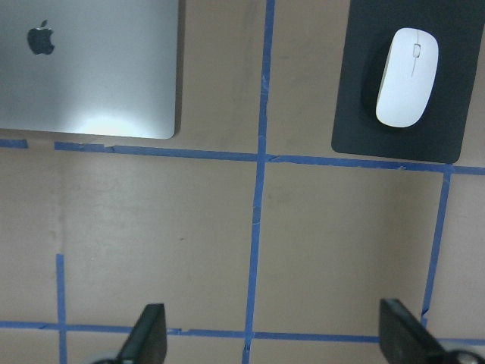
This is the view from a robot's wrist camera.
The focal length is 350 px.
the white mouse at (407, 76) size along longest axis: 11.1 cm
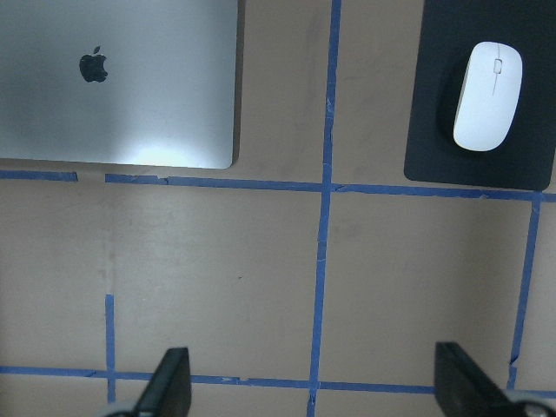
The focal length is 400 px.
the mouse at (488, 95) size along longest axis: 11.1 cm
